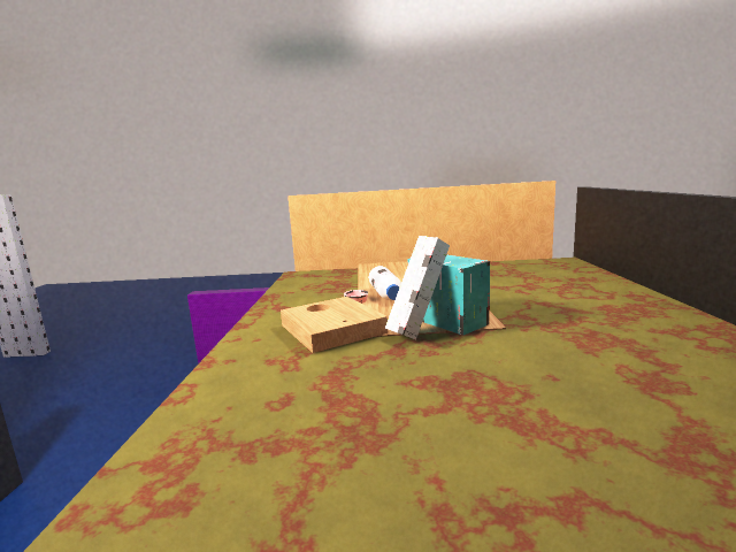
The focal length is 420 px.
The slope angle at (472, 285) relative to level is 90°.
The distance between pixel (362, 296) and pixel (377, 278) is 6 centimeters.
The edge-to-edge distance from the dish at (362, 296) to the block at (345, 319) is 4 centimeters.
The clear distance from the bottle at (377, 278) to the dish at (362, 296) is 2 centimeters.
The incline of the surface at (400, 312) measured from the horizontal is 59°.
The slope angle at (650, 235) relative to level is 90°.
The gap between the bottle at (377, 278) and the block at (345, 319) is 8 centimeters.
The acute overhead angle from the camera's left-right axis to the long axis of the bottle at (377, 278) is 79°.
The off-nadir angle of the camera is 76°.
